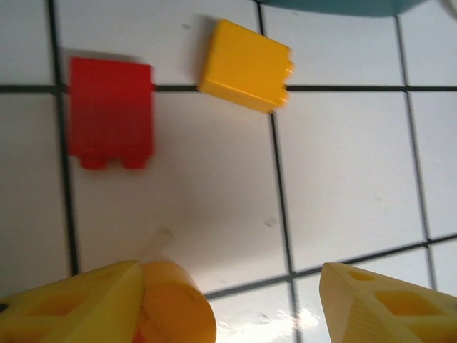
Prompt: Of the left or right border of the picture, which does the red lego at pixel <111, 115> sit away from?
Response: right

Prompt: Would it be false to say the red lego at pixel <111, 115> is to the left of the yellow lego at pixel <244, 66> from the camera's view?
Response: no

